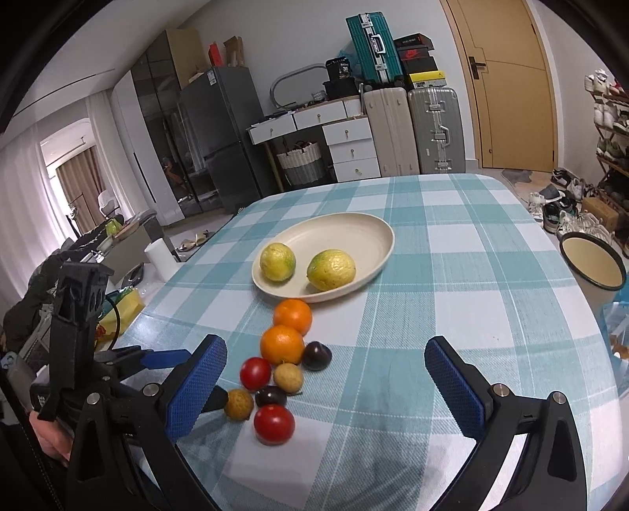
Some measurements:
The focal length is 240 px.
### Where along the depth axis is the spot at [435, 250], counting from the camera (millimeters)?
317

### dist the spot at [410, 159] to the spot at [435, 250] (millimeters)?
1688

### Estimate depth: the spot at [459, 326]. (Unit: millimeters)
212

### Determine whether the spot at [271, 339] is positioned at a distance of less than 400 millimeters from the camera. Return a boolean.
True

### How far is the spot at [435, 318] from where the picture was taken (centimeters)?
23.0

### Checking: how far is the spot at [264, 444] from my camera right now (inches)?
6.6

